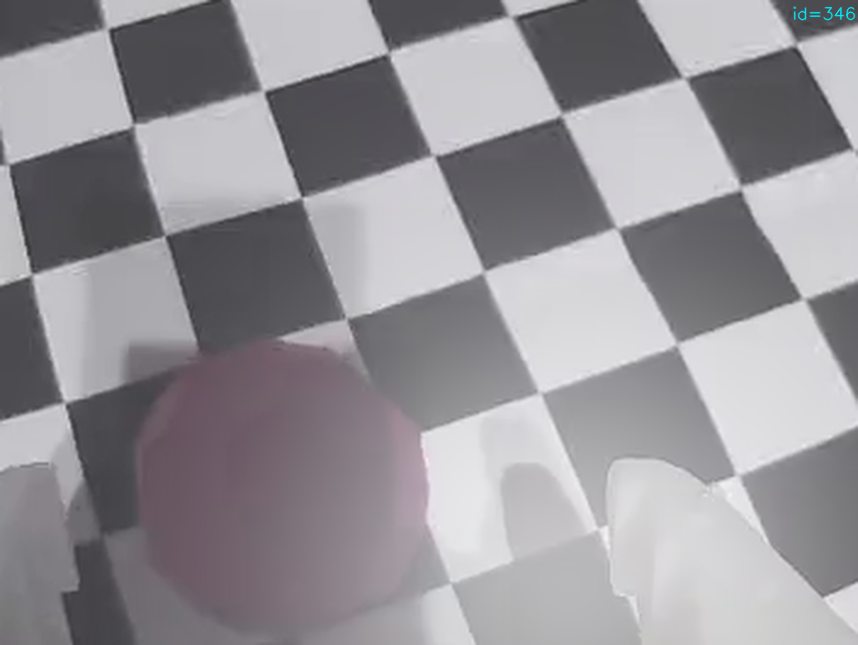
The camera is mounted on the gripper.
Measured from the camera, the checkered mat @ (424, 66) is 0.201 m away.
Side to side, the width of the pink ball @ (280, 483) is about 0.033 m.
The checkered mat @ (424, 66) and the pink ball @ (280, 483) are 0.082 m apart.
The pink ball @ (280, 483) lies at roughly 0.141 m from the camera.
